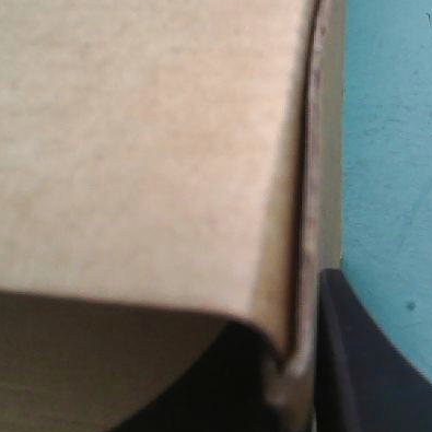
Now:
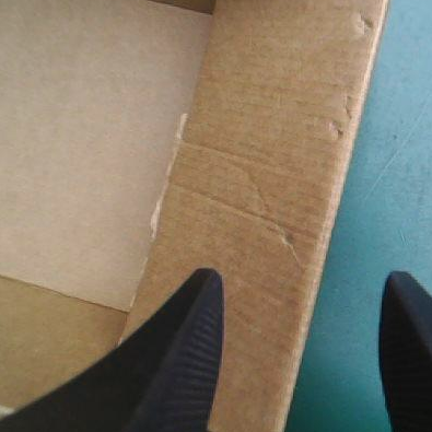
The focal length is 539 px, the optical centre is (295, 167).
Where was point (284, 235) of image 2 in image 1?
moved
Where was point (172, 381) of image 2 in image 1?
on the gripper
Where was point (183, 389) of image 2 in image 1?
on the gripper
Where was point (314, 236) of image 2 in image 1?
moved
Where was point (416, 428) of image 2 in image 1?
on the gripper
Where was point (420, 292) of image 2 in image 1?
on the gripper
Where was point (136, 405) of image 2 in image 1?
on the gripper
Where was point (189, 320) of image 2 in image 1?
on the gripper
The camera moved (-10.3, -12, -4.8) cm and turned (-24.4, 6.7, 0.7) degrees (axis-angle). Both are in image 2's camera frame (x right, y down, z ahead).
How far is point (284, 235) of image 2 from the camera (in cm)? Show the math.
Same point in image 1: it moved, so can't triangulate
Estimated depth ≈ 19.9 cm
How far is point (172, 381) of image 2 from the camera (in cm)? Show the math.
Same point in image 1: it moves with the camera, so can't triangulate
Estimated depth ≈ 7.9 cm
